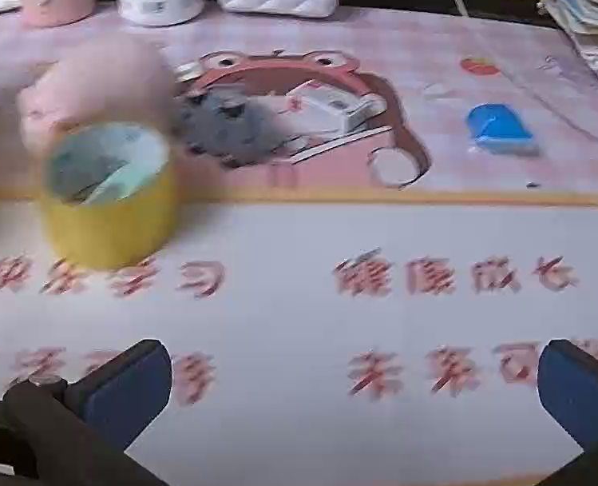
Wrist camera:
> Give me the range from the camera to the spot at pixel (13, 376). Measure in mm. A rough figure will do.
257
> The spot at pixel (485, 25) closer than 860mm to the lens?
Yes
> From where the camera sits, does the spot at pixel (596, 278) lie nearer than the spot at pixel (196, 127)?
Yes
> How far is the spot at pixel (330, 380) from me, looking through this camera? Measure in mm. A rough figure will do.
265
